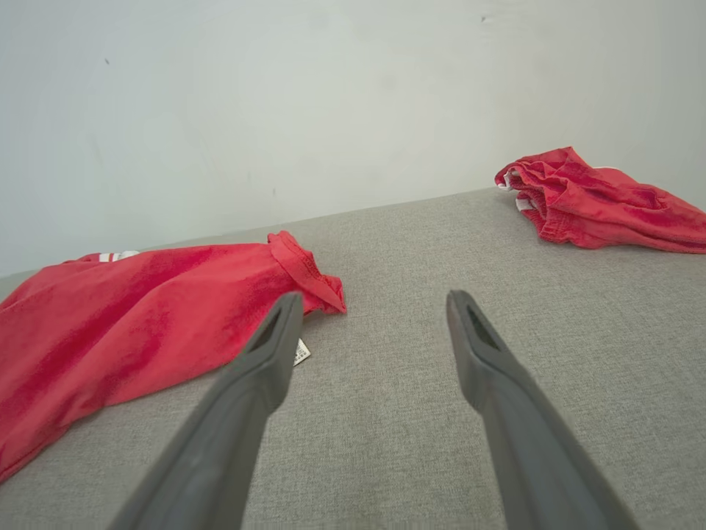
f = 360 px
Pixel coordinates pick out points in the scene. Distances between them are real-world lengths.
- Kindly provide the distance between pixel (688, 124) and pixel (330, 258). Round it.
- approx. 26 inches
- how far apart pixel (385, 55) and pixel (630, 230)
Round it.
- approx. 17 inches
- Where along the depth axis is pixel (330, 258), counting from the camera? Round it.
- approx. 14 inches
